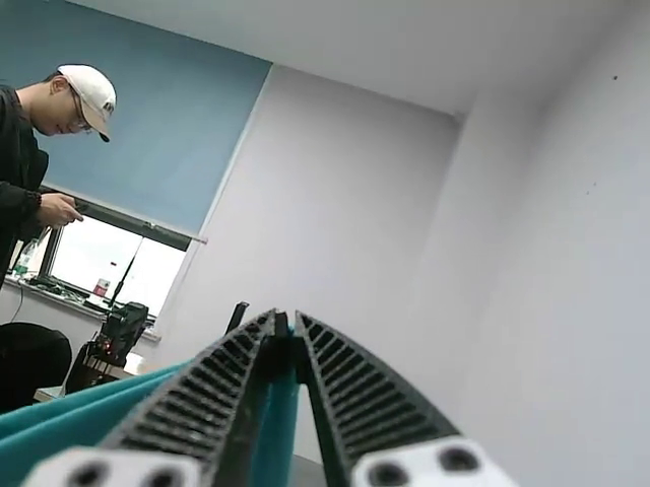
How much farther from the viewer is the spot at x=40, y=52 than the spot at x=643, y=376, in metres? No need to be exact. Answer in JSON.
Answer:
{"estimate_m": 1.7}
Which would the camera see as farther away: the spot at x=531, y=396 or the spot at x=251, y=40? Answer in JSON.
Answer:
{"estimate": "spot at x=251, y=40"}
Looking at this photo, what's the depth of the spot at x=182, y=141, in metres? No need to be exact. Answer in JSON.
Answer:
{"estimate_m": 2.3}
Report the depth value at the spot at x=416, y=178. Give it in metres. No need to be exact. Answer in JSON.
Answer:
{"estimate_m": 2.1}
Find the distance between the spot at x=333, y=120 and the camera. Give it in metres. No need to be exact. Answer in JSON.
Answer:
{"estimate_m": 2.3}
Distance between the spot at x=182, y=141 and the spot at x=40, y=52 please
Give it in metres. No need to be exact. Answer in JSON.
Answer:
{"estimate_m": 1.0}
